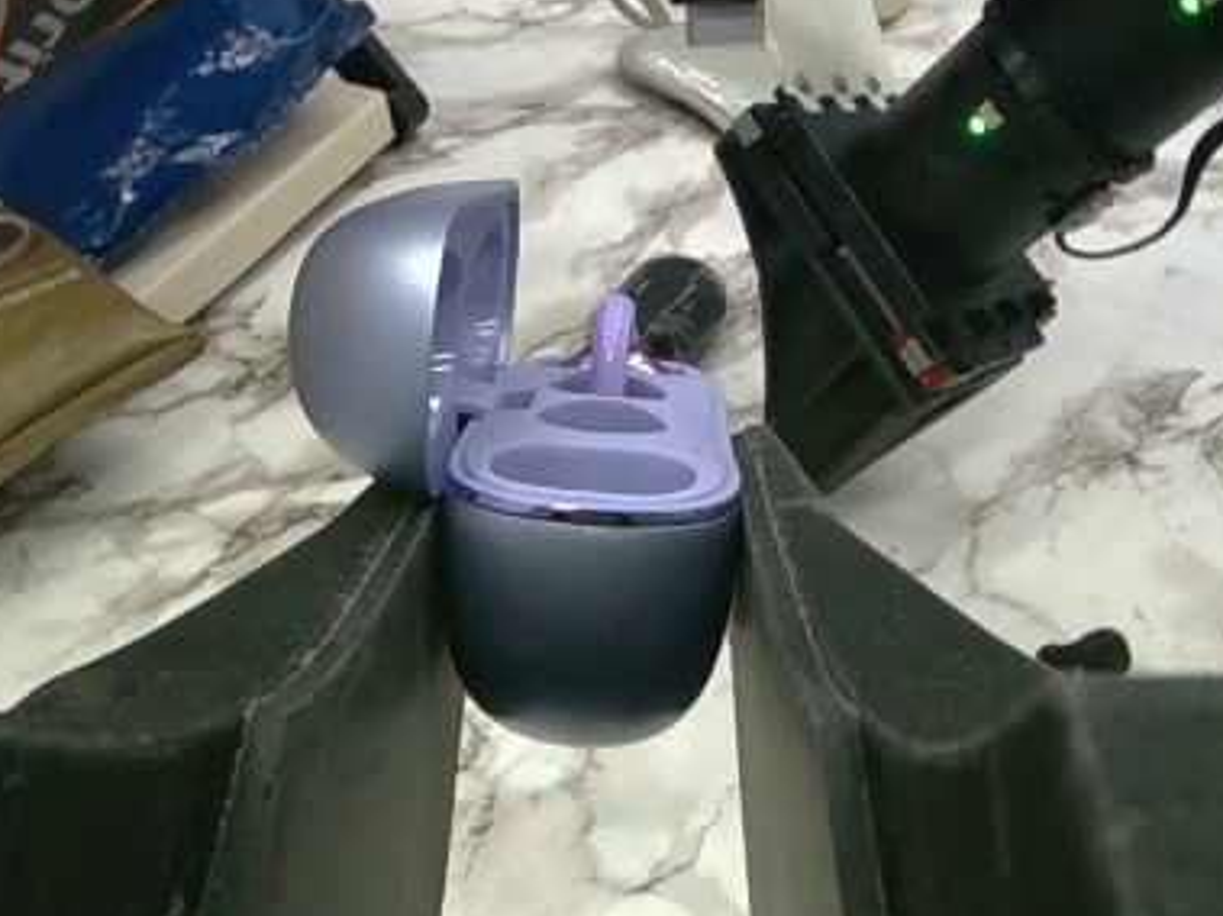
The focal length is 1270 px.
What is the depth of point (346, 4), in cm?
50.1
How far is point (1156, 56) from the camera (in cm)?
29.6
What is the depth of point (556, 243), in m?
0.528
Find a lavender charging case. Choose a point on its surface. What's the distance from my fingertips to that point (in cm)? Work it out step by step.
Where the fingertips would meet: at (603, 458), depth ≈ 14.9 cm
Lavender charging case: at (588, 501), depth ≈ 10.7 cm
Forward = object depth - fingertip depth = 10.7 - 14.9 = -4.2 cm
Right of the fingertips ≈ 0.1 cm
Down from the fingertips ≈ -0.2 cm
Distance = √(forward² + right² + down²) = √((-4.2)² + 0.1² + (-0.2)²) = 4.2 cm
